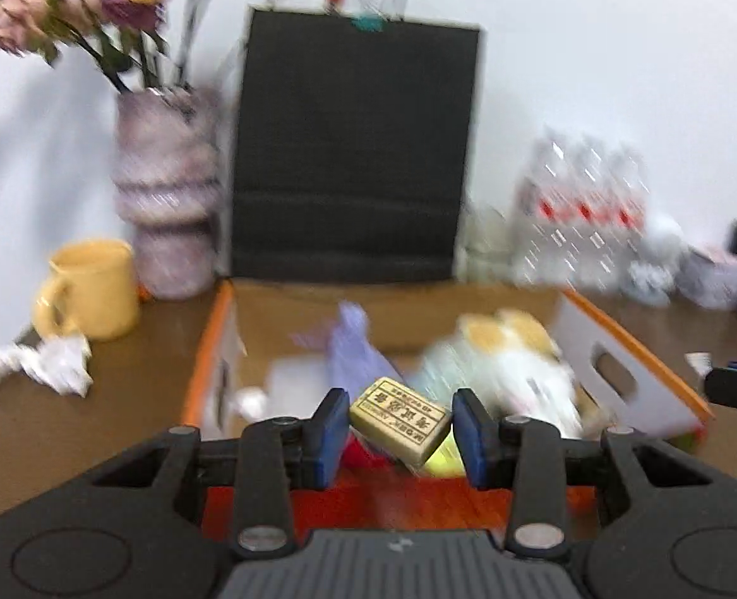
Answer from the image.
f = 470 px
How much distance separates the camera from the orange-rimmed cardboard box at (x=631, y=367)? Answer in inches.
13.6 in.

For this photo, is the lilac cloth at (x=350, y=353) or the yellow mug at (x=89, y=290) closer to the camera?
The lilac cloth.

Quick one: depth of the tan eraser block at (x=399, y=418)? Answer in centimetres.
13.6 cm.

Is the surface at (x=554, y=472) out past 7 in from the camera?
No.

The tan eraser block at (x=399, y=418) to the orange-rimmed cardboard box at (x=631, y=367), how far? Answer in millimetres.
296 mm.

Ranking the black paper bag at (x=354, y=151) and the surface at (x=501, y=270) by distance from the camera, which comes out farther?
The surface at (x=501, y=270).

